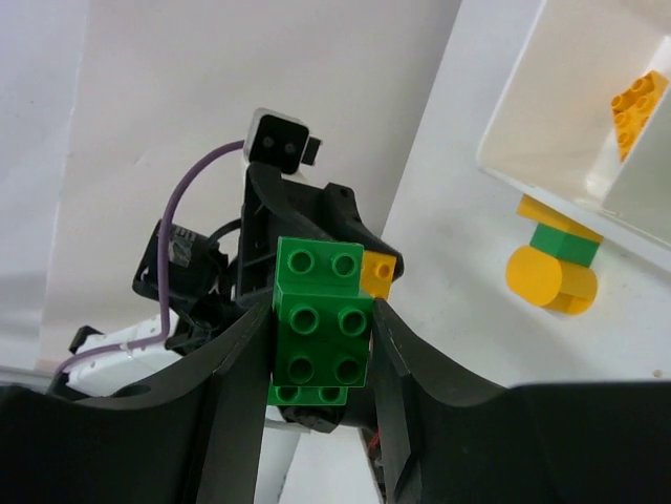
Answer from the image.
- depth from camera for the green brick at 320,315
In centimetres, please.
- The camera sees the green brick at 320,315 at a depth of 13.5 centimetres.
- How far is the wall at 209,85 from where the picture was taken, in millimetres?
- The wall at 209,85 appears at a camera distance of 689 millimetres.
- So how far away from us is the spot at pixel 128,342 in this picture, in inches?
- The spot at pixel 128,342 lies at roughly 17.3 inches from the camera.
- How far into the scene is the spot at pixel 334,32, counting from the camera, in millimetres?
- Along the camera's viewing axis, the spot at pixel 334,32 is 702 millimetres out.
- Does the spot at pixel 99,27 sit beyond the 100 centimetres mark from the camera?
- No
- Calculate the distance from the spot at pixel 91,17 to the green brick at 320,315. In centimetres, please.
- A straight line from the spot at pixel 91,17 to the green brick at 320,315 would be 71.8 centimetres long.
